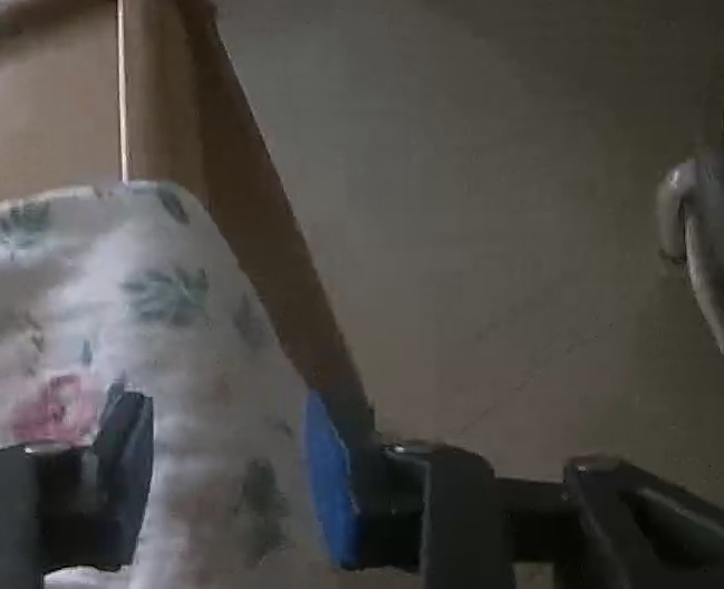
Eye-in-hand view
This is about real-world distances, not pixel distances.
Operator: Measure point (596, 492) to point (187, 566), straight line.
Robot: About 98 millimeters.
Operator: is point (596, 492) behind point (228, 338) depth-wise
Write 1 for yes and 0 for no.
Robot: 0
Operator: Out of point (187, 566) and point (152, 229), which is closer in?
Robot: Point (187, 566).
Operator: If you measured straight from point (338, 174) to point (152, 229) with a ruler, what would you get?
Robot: About 575 millimeters.
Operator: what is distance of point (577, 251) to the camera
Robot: About 678 millimeters.
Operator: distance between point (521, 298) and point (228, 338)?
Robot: About 507 millimeters.
